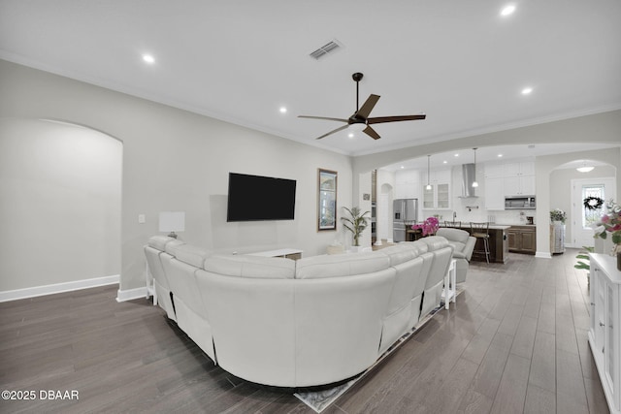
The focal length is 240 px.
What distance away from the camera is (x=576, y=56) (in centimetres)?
264

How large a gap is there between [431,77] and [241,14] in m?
2.35

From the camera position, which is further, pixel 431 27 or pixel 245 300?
pixel 431 27

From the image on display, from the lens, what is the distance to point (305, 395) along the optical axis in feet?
5.54

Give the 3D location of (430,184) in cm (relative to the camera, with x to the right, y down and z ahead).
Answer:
(453, -84, 922)

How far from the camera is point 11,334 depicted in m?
2.45

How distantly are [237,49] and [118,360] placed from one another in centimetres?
317

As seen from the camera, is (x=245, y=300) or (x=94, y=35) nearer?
(x=245, y=300)

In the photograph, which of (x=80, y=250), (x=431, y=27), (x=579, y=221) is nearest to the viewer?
(x=431, y=27)

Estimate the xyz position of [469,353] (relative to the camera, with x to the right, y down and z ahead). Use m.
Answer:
(1.45, 1.34, 2.23)

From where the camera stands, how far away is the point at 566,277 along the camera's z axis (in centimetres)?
473

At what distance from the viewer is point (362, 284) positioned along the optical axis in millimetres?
1563

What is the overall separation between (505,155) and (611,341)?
7292mm

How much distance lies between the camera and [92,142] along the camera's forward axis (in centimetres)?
421

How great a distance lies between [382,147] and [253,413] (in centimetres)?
600

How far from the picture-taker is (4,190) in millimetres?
3430

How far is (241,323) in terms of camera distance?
1.58 metres

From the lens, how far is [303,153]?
5781 mm

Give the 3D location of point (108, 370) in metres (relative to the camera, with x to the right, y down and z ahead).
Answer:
(-1.63, 1.32, 1.96)

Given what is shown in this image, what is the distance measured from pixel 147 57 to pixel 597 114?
6438 millimetres

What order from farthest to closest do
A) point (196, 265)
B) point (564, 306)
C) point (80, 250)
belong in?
point (80, 250), point (564, 306), point (196, 265)

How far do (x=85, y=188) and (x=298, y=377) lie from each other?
4.70 metres

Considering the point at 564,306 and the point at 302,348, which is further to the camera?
the point at 564,306
